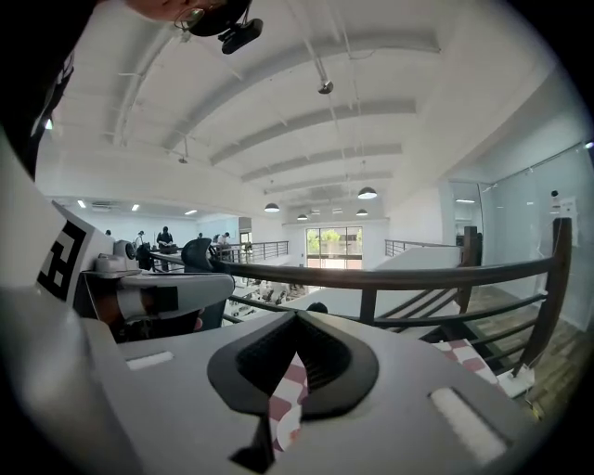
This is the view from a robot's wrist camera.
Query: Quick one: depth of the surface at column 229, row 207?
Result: 4.42 meters.
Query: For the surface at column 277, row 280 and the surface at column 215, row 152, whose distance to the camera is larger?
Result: The surface at column 215, row 152.
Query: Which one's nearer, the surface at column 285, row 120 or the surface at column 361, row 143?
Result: The surface at column 285, row 120.
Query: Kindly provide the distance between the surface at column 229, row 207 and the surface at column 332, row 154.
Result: 3.63 meters.
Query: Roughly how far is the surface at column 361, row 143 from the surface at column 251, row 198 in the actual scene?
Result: 4.00 meters.
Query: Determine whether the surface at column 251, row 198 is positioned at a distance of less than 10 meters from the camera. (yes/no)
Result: Yes.
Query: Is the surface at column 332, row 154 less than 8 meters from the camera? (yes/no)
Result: Yes.
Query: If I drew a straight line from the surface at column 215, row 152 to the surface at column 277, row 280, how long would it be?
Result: 4.20 meters.
